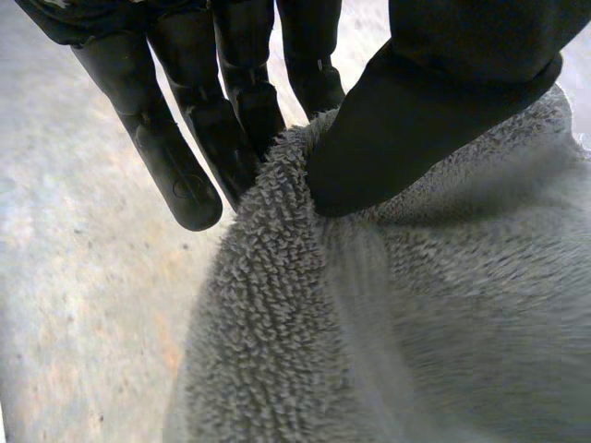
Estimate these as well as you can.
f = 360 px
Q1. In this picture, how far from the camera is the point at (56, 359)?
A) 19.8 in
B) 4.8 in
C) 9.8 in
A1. A) 19.8 in

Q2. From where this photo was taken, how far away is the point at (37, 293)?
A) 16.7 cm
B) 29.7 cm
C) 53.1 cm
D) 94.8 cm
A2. C) 53.1 cm

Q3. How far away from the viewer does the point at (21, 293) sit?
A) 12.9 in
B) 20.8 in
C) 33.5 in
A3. B) 20.8 in

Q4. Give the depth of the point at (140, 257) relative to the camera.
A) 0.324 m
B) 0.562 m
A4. B) 0.562 m

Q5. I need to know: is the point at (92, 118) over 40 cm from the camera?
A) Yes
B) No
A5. A) Yes

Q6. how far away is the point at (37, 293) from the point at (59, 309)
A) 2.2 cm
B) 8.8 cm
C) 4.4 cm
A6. C) 4.4 cm

